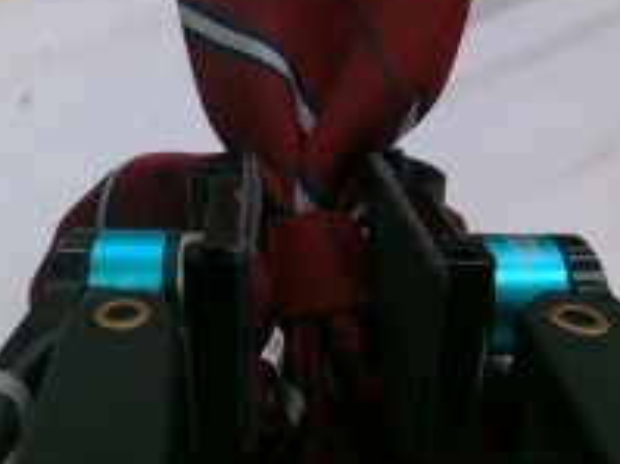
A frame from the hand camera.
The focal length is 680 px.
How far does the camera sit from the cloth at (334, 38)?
113mm

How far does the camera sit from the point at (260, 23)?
113mm

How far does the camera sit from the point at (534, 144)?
247mm

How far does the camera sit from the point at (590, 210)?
227mm

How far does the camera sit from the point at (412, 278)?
83mm

